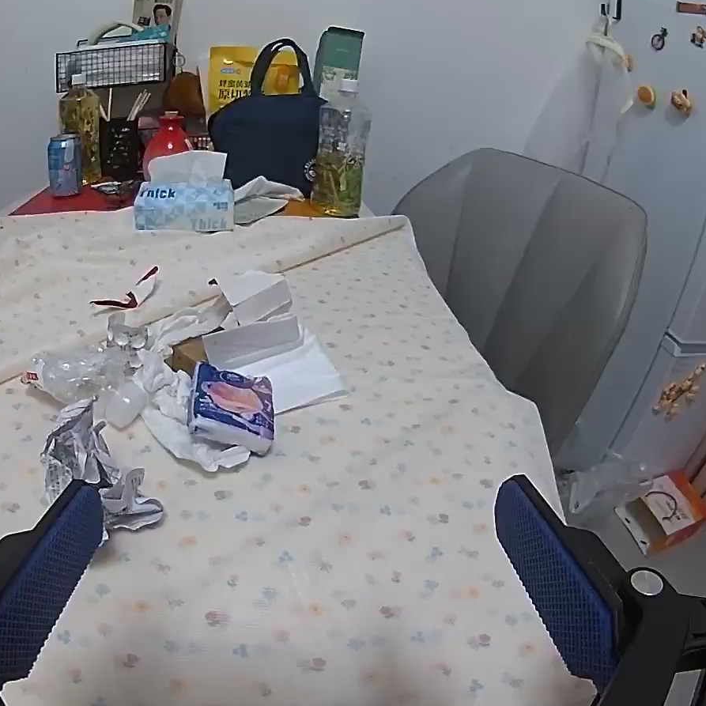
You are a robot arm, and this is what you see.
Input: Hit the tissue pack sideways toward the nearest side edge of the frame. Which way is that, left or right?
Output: Left.
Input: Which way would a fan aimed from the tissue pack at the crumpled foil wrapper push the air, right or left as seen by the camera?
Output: Left.
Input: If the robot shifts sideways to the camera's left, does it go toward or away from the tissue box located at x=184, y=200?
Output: Toward.
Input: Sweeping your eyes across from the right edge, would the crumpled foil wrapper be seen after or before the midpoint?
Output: After.
